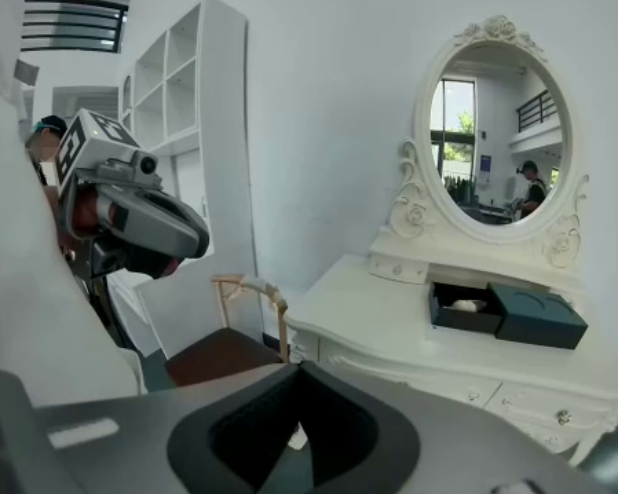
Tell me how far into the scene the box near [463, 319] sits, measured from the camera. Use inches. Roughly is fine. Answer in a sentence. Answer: I'd say 15in.
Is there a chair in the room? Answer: Yes, there is.
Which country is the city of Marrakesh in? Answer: Marrakesh is in Morocco.
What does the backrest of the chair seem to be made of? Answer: Light-coloured wood.
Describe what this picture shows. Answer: A wide-angle view past a dark gripper shows a white room with an ornate dressing table and oval mirror, an open dark box on the tabletop, a chair, empty white shelves, and a person at the left beside another gripper-like device.
